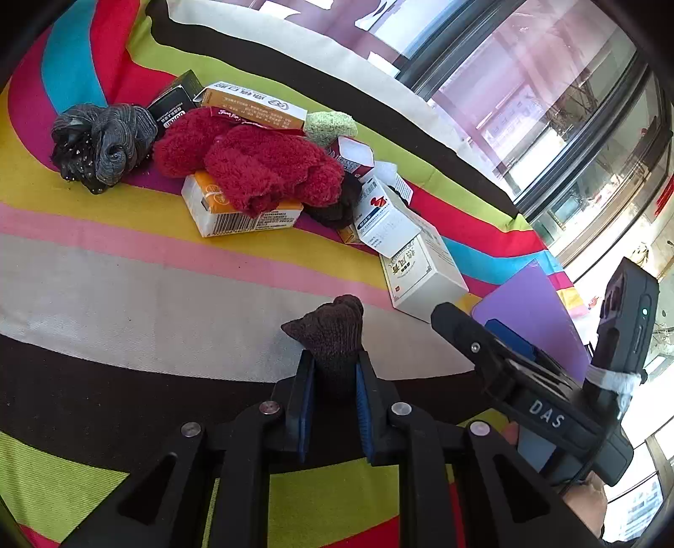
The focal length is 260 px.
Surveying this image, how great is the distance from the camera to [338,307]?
0.111m

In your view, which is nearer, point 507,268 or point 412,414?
point 412,414

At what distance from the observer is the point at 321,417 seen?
0.106m

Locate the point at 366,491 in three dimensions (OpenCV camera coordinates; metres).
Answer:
(0.015, 0.091, 0.090)

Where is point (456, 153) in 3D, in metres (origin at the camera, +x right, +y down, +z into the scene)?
(0.199, -0.218, 0.339)

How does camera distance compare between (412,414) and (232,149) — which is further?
(232,149)

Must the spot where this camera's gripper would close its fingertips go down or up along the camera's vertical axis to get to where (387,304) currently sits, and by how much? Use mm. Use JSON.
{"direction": "up", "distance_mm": 24}

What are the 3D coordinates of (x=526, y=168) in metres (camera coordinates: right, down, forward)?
(0.578, -0.360, 0.548)

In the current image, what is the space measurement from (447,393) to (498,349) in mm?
76

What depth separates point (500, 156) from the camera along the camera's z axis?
530mm

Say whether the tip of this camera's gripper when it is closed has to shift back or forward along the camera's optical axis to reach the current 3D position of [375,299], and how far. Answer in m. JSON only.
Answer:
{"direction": "forward", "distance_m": 0.053}

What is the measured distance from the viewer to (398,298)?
193mm

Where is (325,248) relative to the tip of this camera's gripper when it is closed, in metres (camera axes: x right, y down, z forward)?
(-0.004, -0.065, 0.056)

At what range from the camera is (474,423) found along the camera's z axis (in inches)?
2.52

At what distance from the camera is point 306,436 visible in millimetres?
70

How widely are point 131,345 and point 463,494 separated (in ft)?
0.401

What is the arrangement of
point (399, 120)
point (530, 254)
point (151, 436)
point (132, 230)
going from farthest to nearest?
point (530, 254)
point (399, 120)
point (132, 230)
point (151, 436)

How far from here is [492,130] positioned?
459 mm

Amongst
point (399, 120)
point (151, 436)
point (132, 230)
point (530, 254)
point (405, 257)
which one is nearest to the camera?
point (151, 436)

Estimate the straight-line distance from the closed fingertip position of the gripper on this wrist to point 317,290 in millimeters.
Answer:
42

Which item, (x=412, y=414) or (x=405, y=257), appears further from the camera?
(x=405, y=257)

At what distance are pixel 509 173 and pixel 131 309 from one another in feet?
2.811

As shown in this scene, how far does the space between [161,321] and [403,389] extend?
0.437ft

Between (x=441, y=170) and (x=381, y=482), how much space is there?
1.328ft

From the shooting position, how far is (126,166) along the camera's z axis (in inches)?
4.40

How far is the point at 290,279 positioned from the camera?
0.481 ft

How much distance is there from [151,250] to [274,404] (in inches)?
3.69
